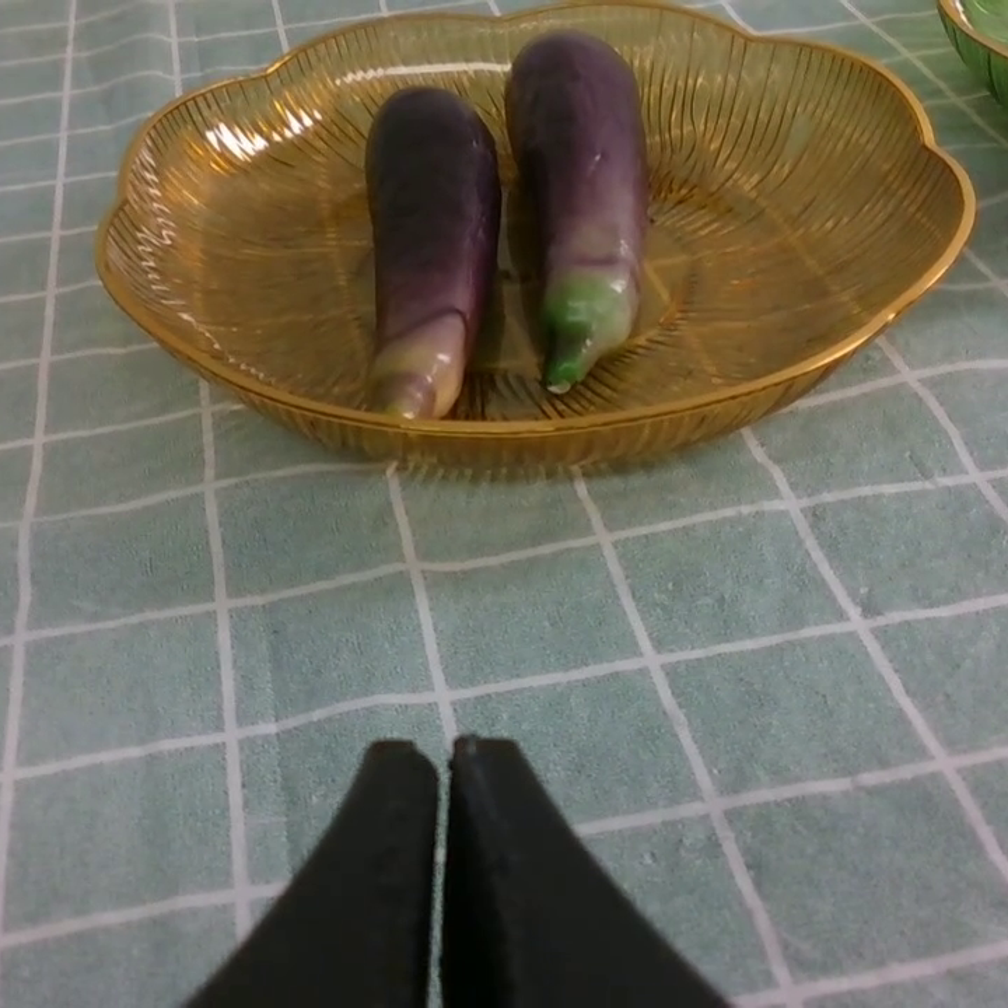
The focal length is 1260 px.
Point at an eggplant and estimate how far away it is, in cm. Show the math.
Pixel: (573, 86)
Edges: (533, 214), (649, 201)
Size in pixels = sqrt((649 - 533)^2 + (214 - 201)^2) = 117 px
Real size: about 3.4 cm
Depth = focal length * real size / size in pixels = 1260 * 3.4 / 117 = 36.6 cm
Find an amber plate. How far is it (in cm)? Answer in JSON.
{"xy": [809, 191], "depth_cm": 40.4}
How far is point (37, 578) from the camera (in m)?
0.313
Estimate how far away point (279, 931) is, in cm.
8.2
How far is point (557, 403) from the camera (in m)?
0.348
